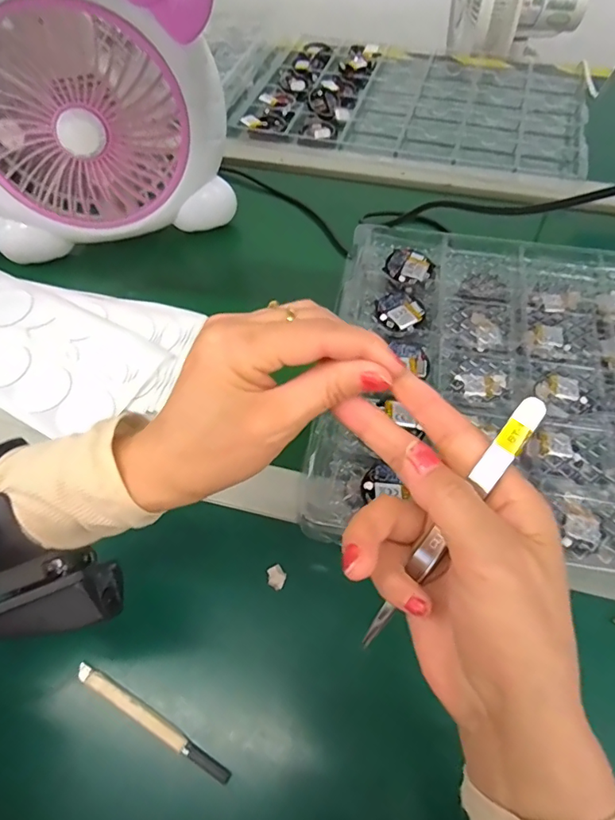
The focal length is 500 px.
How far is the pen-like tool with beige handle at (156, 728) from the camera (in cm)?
30.4
